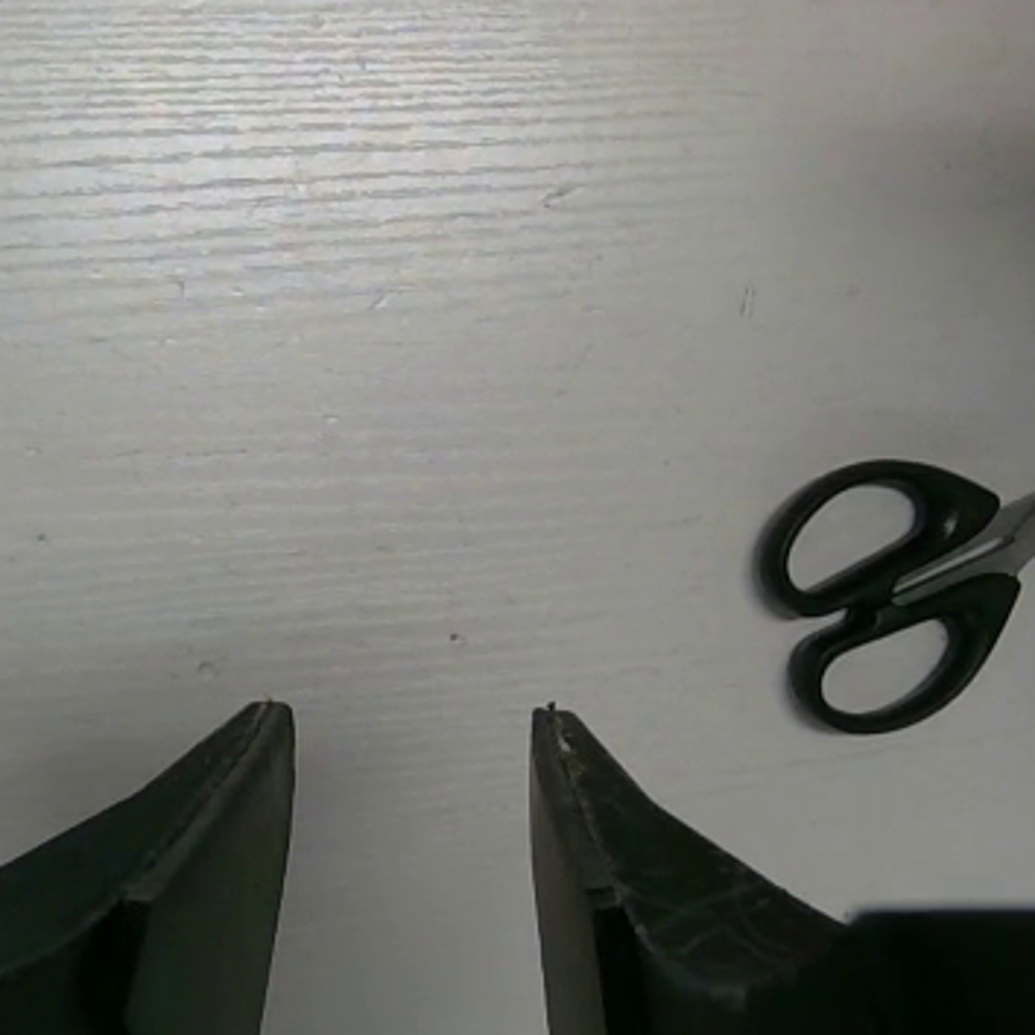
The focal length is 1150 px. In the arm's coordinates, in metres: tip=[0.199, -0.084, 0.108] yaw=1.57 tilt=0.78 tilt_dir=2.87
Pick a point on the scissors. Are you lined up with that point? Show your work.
Scissors: pixel (948, 571)
Going straight down, the gripper lands at: (307, 618)
Offset right in the image ≈ 0.152 m
Offset up in the image ≈ 0.007 m
Image right, in the arm's axes = (cos(yaw), sin(yaw)) = (cos(1.57), sin(1.57)) = (0.001, 1.000)
Image up, in the arm's axes = (-sin(yaw), cos(yaw)) = (-1.000, 0.001)
Move = offset right × image right + offset up × image up = 0.152 × (0.001, 1.000) + 0.007 × (-1.000, 0.001) = (-0.007, 0.152) m
New position = tip + move = (0.199, -0.084) + (-0.007, 0.152) = (0.192, 0.068) m
Length of the move = √((-0.007)² + 0.152²) = 0.152 m
Lined up (within 0.02 m)? 0.152 ≥ 0.02, so no
